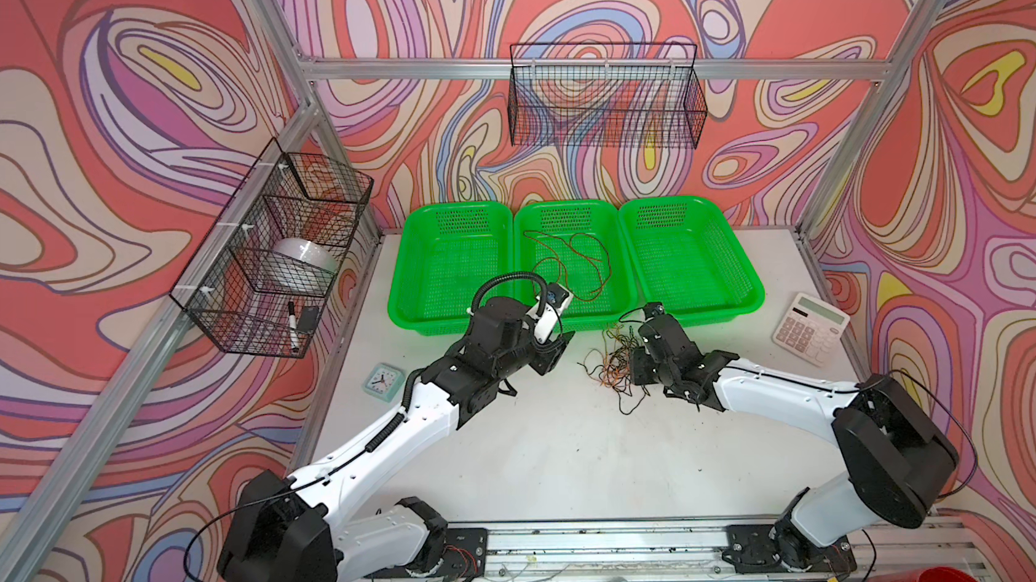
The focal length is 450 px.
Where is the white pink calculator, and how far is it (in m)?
(803, 330), 1.018 m
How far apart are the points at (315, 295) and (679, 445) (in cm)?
71.7
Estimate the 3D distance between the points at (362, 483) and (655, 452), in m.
0.573
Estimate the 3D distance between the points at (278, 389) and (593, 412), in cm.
59.4
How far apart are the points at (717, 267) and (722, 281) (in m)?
0.049
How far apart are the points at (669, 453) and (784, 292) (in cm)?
50.2
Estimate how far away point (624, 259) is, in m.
1.057
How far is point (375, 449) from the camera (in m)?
0.467
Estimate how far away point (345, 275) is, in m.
1.120
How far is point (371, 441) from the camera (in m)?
0.473
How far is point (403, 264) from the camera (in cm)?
104.0
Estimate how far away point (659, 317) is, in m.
0.743
